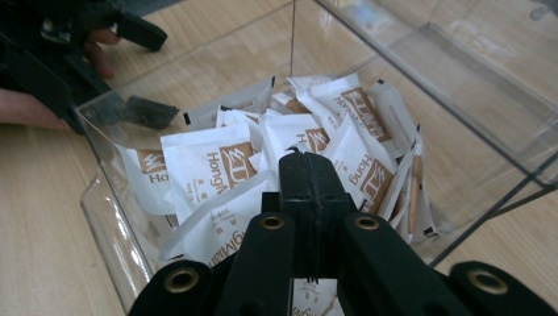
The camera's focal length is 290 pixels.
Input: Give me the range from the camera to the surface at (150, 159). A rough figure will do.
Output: Approximately 0.16 m.
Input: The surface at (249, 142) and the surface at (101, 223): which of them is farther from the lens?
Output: I'd go with the surface at (249, 142).
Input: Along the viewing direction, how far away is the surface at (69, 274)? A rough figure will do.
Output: It's roughly 0.19 m from the lens.
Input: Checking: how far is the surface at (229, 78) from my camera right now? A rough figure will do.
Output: That's 0.18 m.
